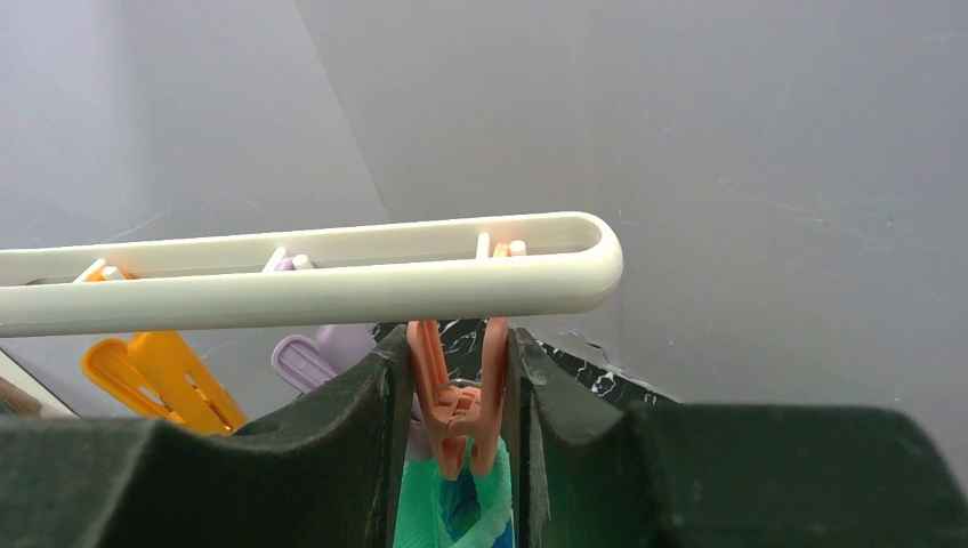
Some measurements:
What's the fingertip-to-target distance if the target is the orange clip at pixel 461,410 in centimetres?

Distance from the fingertips to the orange clip at pixel 461,410: 2.1 centimeters.

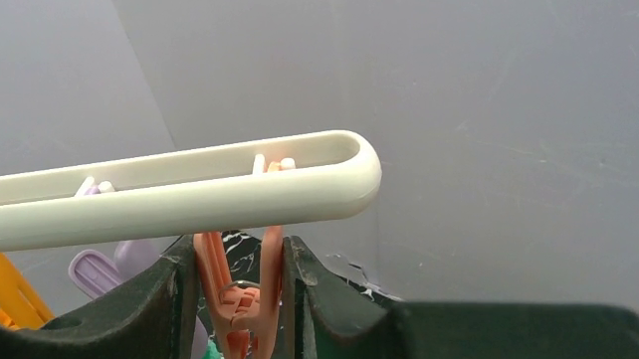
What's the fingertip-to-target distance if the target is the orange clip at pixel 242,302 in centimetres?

Distance from the fingertips to the orange clip at pixel 242,302: 2.0 centimeters.

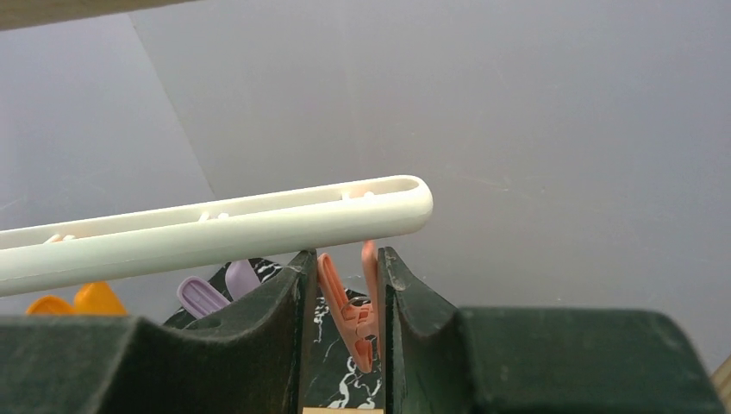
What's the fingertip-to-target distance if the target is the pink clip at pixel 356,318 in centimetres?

Distance from the fingertips to the pink clip at pixel 356,318: 2.8 centimeters.

